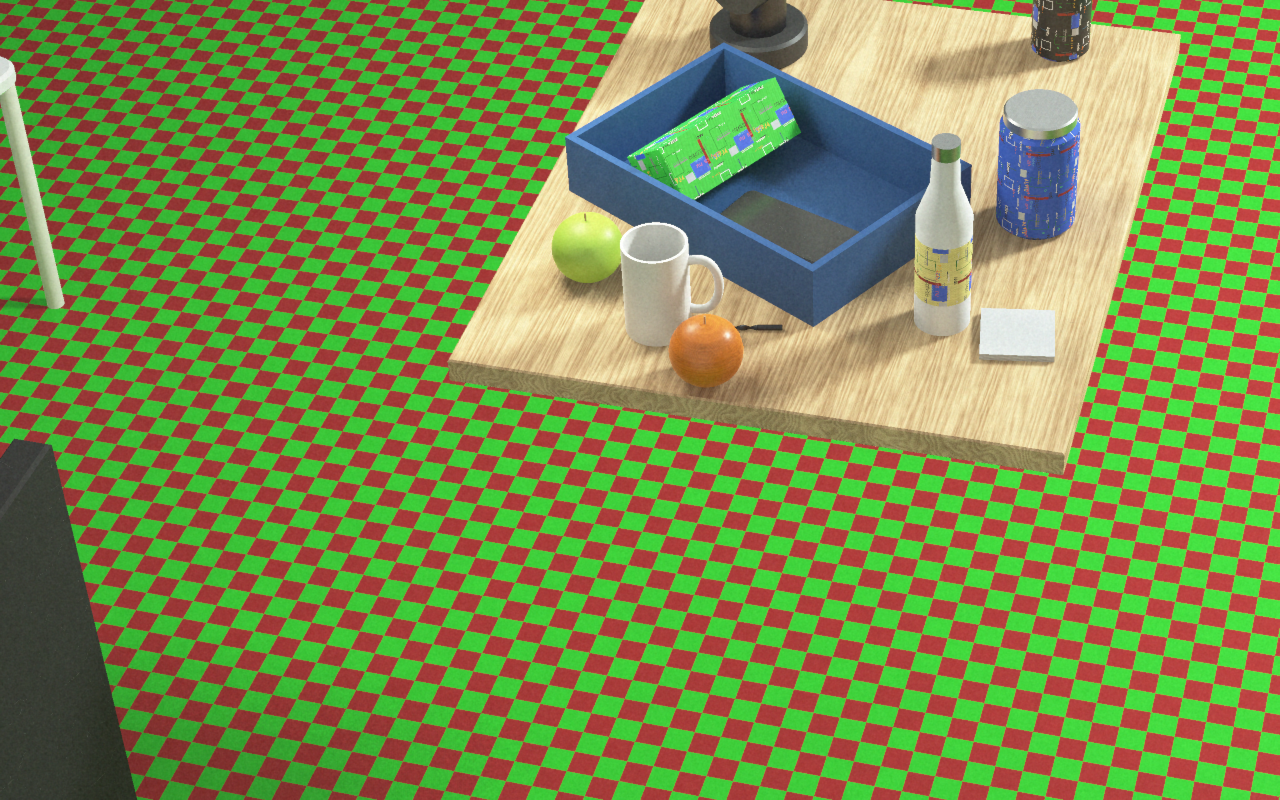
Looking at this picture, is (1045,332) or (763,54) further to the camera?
(763,54)

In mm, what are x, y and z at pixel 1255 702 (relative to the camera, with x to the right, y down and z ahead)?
(835, 410, 3821)

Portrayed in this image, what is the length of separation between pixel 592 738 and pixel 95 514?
2.957 feet

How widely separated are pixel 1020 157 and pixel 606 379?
1.692 feet

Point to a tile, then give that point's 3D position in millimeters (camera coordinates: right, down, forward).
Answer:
[1017, 335], at (400, -68, 2987)

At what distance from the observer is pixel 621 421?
433.9 cm

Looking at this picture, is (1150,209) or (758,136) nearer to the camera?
(758,136)

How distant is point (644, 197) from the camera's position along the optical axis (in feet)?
10.299

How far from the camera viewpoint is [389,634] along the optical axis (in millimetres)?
4004

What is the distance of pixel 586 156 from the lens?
3.183 metres

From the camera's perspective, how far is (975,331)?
3.008m

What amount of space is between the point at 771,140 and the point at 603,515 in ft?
3.562

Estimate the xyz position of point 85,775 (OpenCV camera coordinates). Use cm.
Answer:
(-59.2, 40.1, 300.8)

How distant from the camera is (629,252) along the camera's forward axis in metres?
3.002

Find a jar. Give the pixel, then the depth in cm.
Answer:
(1038, 164), 305.5 cm

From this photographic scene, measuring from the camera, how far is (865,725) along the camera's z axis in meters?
3.823

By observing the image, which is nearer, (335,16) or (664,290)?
(664,290)

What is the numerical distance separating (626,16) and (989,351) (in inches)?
94.09

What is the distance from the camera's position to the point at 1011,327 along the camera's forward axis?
2.998 m
